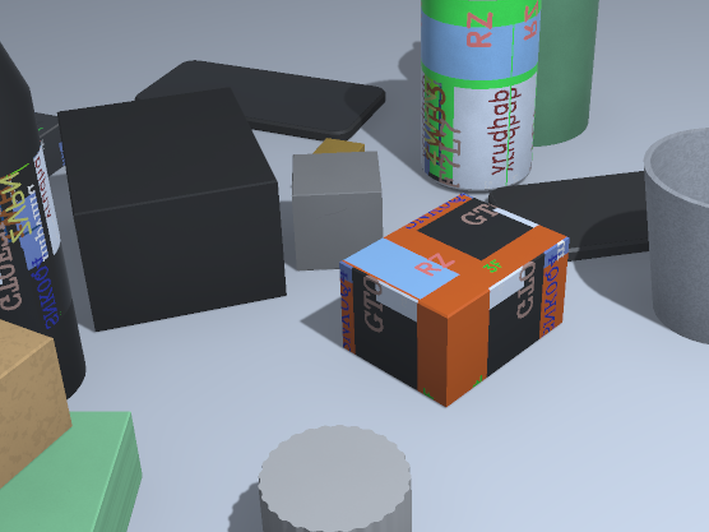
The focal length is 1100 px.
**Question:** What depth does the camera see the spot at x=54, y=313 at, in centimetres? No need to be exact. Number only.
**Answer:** 47

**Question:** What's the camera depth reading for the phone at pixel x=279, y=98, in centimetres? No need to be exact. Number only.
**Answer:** 74

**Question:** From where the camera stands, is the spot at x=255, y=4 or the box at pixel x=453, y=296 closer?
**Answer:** box at pixel x=453, y=296

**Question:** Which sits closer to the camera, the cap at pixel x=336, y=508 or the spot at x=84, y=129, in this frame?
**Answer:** cap at pixel x=336, y=508

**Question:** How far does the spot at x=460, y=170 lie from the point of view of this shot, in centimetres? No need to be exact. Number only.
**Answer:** 63

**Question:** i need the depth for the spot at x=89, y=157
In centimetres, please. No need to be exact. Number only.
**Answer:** 55

